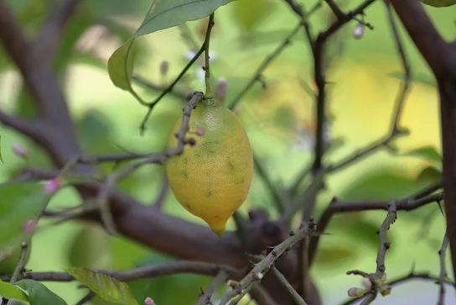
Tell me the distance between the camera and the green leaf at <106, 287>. About 0.588m
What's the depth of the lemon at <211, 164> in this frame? About 0.576m
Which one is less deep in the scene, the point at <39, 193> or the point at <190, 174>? The point at <39, 193>
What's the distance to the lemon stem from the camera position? About 0.570m
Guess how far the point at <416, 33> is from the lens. About 0.582m
